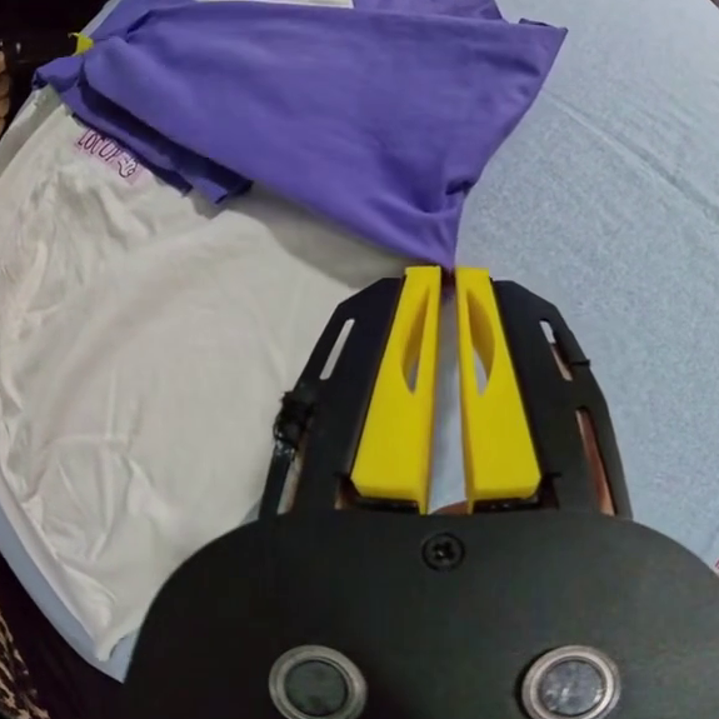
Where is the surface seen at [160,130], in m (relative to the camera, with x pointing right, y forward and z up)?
(-0.168, 0.215, 0.163)

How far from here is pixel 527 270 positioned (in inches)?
7.22

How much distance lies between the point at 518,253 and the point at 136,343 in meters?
0.261

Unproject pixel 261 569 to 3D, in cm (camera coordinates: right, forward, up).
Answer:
(-1.8, 5.4, -3.5)

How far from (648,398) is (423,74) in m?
0.271

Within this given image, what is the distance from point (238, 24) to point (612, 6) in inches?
15.90

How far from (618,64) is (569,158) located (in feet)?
0.473

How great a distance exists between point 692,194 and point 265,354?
32.2 cm

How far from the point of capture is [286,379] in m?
0.201

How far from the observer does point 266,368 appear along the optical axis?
0.205 meters

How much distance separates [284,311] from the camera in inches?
8.11

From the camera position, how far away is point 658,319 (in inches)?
6.44

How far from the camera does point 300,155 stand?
19.8 centimetres

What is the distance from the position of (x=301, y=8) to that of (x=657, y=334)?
388mm

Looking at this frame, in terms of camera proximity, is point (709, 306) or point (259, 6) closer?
point (709, 306)

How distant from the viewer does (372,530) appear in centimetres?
5.6

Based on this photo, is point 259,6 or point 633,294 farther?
point 259,6

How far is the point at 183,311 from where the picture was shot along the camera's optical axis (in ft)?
0.720

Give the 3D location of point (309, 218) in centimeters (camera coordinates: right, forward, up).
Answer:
(-3.4, 20.8, 8.6)

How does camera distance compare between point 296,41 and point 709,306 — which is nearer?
point 709,306

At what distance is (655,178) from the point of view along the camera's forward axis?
0.166m
